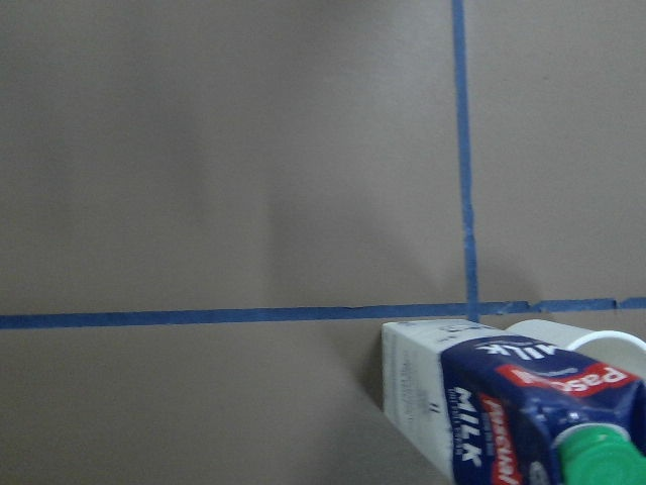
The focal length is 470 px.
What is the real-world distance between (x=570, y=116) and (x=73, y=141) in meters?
0.389

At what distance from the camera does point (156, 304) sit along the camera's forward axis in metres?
0.341

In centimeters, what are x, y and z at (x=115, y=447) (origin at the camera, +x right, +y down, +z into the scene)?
(-14.9, 14.5, 33.6)

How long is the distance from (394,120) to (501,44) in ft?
0.365

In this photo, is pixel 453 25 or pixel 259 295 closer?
pixel 259 295

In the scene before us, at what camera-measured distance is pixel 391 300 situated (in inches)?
14.41

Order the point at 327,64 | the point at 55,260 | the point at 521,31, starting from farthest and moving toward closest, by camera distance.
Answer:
the point at 521,31 → the point at 327,64 → the point at 55,260

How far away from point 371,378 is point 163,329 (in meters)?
0.161

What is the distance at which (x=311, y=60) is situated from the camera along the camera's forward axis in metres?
0.358

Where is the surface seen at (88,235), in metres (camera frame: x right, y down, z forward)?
(-0.167, -0.007, 0.334)

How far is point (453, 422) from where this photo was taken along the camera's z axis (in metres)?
0.246

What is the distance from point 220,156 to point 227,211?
4.1 cm

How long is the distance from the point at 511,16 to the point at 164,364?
15.16 inches

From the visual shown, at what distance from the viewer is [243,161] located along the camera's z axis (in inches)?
13.81

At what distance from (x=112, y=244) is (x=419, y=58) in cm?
27.2

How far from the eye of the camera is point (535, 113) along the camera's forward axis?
38.5 cm

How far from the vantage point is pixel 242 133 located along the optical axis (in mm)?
351

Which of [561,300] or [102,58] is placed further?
[561,300]

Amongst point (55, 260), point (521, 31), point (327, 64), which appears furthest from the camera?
point (521, 31)

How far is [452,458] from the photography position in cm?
24.6

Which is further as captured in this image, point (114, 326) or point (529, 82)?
point (529, 82)

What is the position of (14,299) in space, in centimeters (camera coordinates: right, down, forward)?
(-21.6, 3.8, 32.7)

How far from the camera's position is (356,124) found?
1.191 feet
